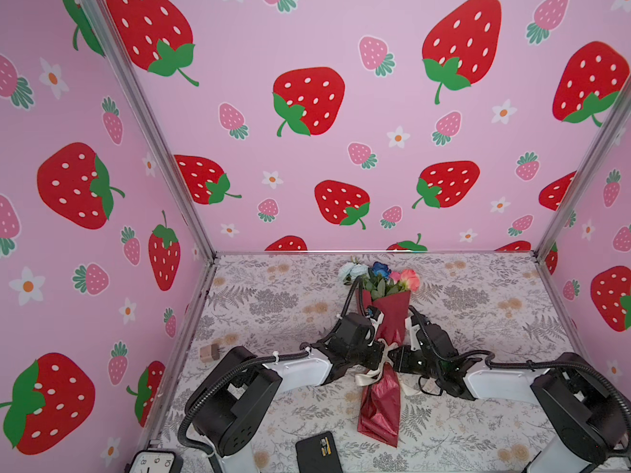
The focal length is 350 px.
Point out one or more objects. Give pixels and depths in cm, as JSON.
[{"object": "aluminium corner post", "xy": [544, 247], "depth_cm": 124.2}, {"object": "small brown ribbon spool", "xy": [213, 349], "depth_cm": 98.8}]
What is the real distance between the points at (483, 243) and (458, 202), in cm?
22.1
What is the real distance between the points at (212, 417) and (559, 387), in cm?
48.4
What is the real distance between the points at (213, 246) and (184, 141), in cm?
39.0
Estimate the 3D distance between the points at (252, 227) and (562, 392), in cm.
102.3
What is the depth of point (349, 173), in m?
1.044
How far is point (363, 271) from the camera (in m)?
1.103
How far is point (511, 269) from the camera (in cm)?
120.5
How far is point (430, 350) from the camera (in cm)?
71.8
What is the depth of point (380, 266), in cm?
111.2
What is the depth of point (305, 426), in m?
0.862
